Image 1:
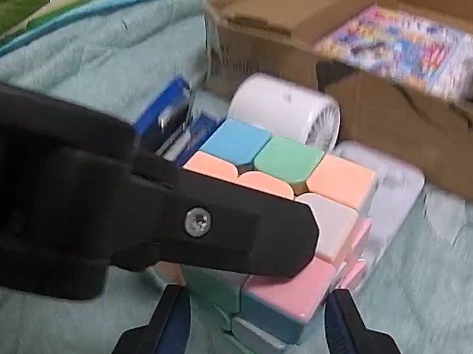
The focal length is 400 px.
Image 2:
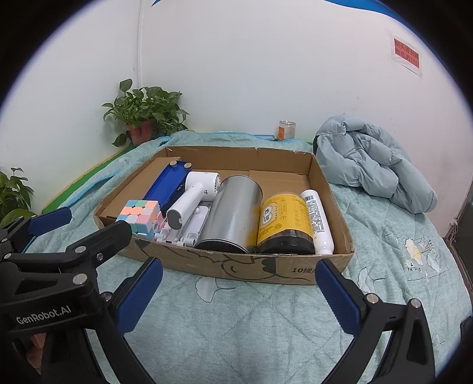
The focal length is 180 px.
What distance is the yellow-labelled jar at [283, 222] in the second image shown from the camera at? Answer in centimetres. 23.9
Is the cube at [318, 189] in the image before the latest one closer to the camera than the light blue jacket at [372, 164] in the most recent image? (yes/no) yes
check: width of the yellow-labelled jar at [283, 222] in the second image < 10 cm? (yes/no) yes
